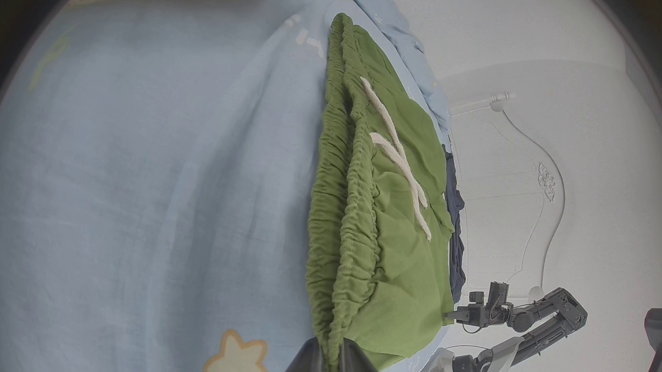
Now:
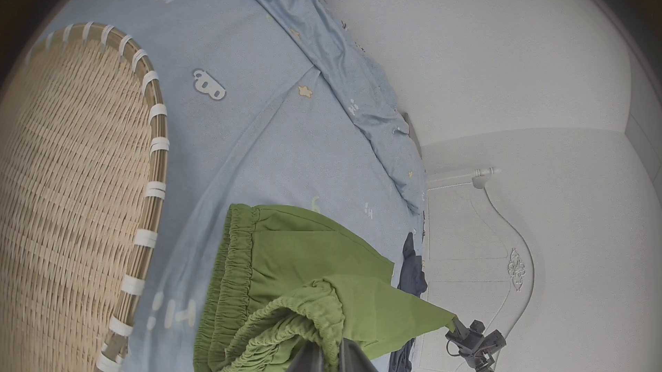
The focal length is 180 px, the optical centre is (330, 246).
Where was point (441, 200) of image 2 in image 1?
[463, 124]
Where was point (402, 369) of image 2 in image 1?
[458, 275]
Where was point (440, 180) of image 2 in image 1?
[459, 107]
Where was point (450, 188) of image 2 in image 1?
[470, 113]
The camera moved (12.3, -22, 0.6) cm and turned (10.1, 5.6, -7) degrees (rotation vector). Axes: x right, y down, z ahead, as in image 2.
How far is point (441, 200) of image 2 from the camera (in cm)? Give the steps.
Match in image 1: (463, 124)
Lens distortion: too large to triangulate
Estimated depth ≈ 110.8 cm
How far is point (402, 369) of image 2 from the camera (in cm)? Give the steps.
Match in image 1: (458, 275)
Lens distortion: too large to triangulate
Estimated depth ≈ 61.1 cm
